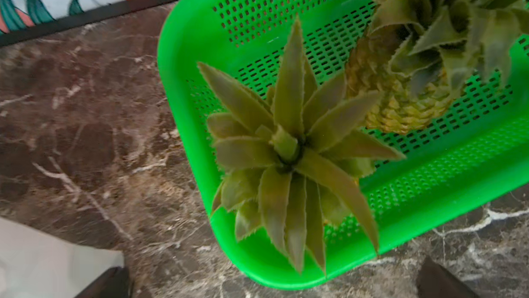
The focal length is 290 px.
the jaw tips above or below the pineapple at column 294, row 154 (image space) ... below
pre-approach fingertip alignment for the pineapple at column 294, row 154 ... 1.1 centimetres to the right, 1.2 centimetres up
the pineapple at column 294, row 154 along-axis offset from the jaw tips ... 5.2 centimetres
